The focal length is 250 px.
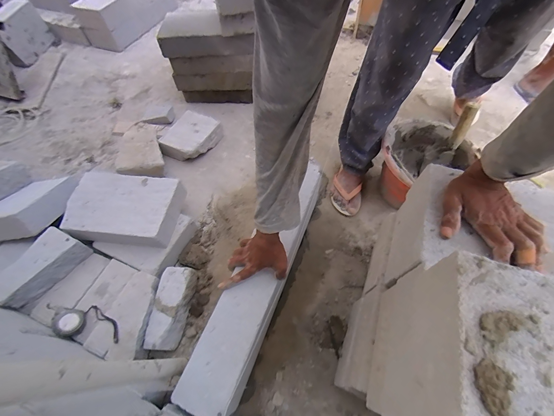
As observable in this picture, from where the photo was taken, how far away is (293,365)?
25.32 inches

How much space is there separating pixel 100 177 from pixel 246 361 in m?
0.72

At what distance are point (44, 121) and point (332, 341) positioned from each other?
5.185 feet

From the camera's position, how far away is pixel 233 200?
36.23 inches

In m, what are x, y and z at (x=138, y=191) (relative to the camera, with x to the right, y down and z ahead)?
(-0.415, -0.050, 0.756)

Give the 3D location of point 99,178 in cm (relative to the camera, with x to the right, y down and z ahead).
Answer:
(-56.0, -9.2, 79.2)

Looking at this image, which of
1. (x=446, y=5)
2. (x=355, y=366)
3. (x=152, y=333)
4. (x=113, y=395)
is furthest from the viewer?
(x=152, y=333)

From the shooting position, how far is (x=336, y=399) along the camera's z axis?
2.021 feet

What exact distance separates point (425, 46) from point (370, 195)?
514mm

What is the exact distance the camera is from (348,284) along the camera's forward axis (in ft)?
2.44

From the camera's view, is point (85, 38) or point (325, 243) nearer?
point (325, 243)

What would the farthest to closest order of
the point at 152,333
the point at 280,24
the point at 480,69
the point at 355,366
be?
the point at 480,69 > the point at 152,333 > the point at 355,366 > the point at 280,24

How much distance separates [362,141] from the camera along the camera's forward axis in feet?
2.47

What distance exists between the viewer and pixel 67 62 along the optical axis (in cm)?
147.7

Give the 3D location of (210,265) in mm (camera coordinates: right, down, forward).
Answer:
(-207, 180, 784)

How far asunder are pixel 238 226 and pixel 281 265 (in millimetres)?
390

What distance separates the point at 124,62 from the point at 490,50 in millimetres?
1722

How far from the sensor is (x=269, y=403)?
23.82 inches

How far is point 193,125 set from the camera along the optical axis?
1.04 metres

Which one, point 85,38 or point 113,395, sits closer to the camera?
point 113,395

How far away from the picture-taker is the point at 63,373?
0.26 metres

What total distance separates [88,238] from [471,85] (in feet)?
4.22

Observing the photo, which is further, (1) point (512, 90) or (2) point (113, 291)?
(1) point (512, 90)
